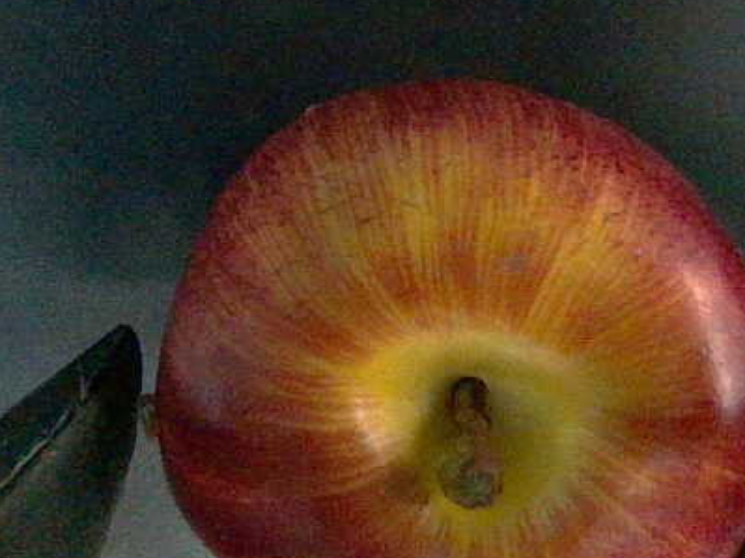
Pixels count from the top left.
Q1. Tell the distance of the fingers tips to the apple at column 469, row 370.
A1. 2 cm.

